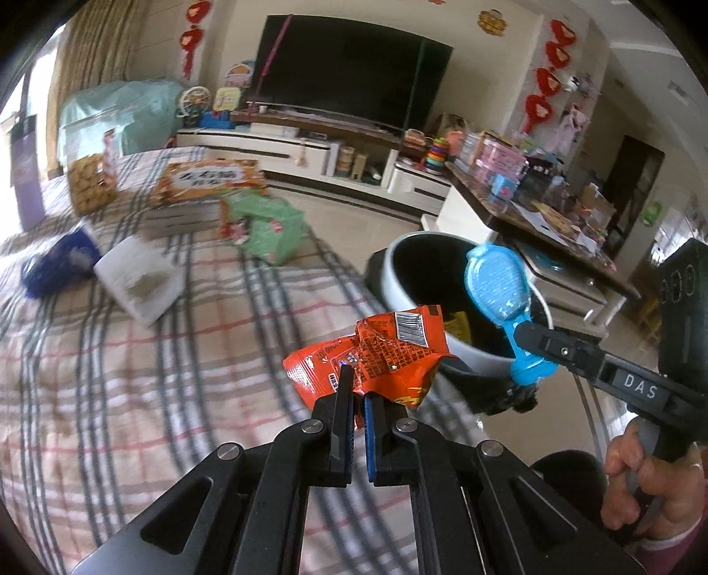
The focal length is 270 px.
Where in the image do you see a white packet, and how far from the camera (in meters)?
(142,283), 0.149 meters

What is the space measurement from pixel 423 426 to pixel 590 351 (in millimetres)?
109

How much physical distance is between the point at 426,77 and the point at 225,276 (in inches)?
67.22

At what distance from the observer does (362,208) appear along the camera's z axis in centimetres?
159.5

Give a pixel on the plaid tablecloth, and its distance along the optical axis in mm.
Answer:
(133,354), 139 mm

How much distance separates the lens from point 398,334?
0.402ft

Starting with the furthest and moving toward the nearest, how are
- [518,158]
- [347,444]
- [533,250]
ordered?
[533,250]
[518,158]
[347,444]

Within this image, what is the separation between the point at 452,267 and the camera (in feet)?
1.144

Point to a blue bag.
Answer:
[58,266]

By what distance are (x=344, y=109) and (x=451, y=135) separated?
673 mm

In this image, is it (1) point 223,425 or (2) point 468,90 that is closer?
(1) point 223,425

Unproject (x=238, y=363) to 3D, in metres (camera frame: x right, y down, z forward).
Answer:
(-0.080, 0.040, 0.167)

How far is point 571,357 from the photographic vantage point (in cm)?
11.9

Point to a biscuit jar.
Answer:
[91, 177]

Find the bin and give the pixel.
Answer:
(398, 274)

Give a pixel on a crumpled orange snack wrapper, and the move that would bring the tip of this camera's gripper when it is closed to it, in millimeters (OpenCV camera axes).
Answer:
(390, 350), offset (14, -15, -18)

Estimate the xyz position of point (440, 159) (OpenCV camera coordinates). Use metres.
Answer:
(0.483, -0.850, 1.396)

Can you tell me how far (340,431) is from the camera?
3.00 inches

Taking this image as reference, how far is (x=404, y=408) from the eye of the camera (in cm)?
9.2

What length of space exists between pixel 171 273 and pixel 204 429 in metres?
0.113

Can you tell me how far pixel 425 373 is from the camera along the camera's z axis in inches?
4.16

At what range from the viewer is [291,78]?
4.007 ft

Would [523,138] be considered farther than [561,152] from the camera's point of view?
No
